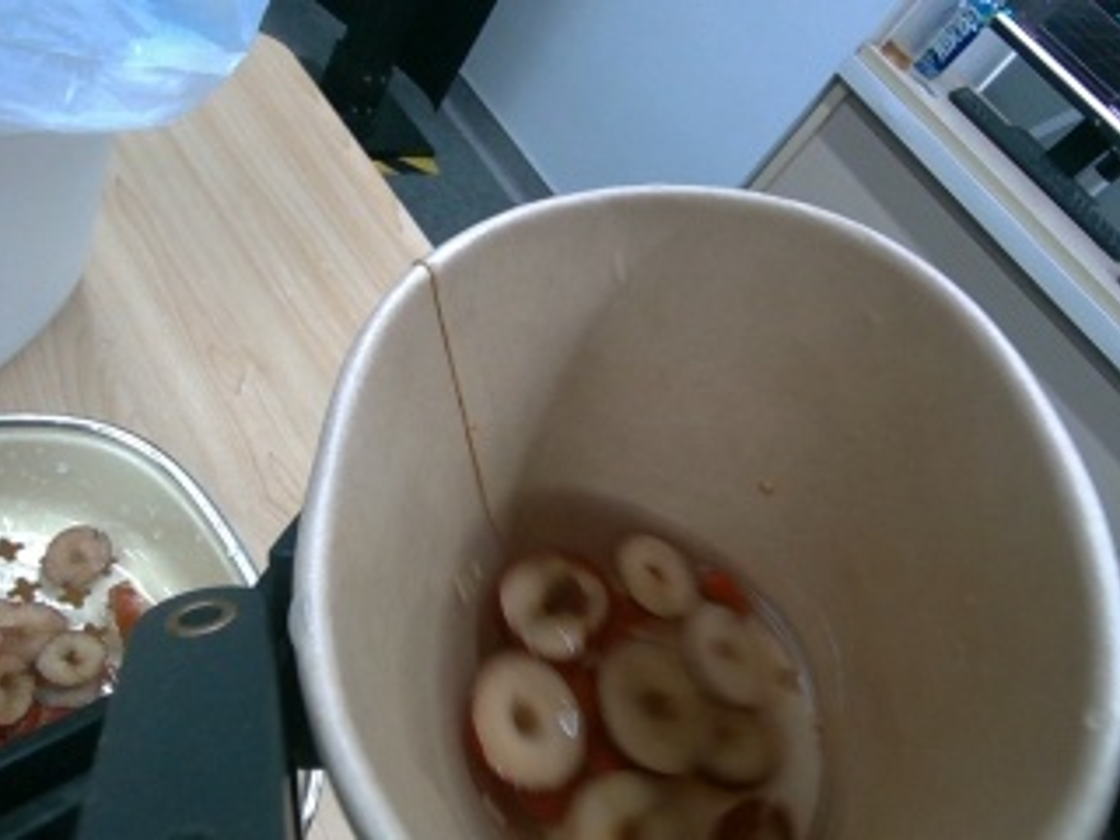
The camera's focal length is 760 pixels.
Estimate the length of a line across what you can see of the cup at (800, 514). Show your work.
True span ≈ 7.3 cm
Opposite edges: (306, 514), (1100, 514)
Span in pixels = 1100 - 306 = 794 px
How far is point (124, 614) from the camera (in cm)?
19.7
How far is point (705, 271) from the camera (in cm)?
10.4
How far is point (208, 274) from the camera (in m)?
0.42
